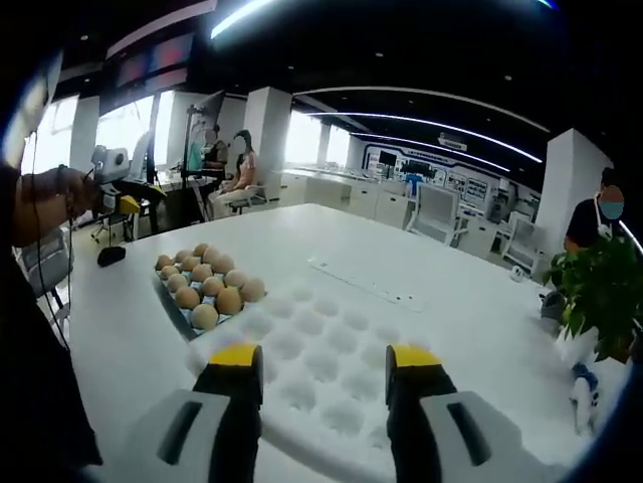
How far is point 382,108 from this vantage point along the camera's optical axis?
13.699 feet

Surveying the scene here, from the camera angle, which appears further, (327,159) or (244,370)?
(327,159)

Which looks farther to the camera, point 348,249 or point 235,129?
point 235,129

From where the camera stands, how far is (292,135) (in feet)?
16.689

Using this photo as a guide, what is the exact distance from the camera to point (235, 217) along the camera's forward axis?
78.0 centimetres

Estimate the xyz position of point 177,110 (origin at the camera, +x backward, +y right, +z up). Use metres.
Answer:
(-2.779, -2.958, 2.756)

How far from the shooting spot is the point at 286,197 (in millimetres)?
3424

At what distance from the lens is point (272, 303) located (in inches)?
12.24

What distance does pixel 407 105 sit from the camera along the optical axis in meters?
3.559

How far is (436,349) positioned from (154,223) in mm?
995

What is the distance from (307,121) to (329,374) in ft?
21.003

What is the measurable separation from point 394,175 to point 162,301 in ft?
19.841

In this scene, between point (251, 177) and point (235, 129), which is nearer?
point (251, 177)

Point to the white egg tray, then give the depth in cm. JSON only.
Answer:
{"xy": [332, 347], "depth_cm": 24.9}

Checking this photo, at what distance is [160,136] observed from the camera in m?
2.728

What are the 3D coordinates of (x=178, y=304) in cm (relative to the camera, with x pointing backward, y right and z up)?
(-24.9, -21.6, -8.4)

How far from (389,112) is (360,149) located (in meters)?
2.142

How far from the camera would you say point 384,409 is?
17.7cm
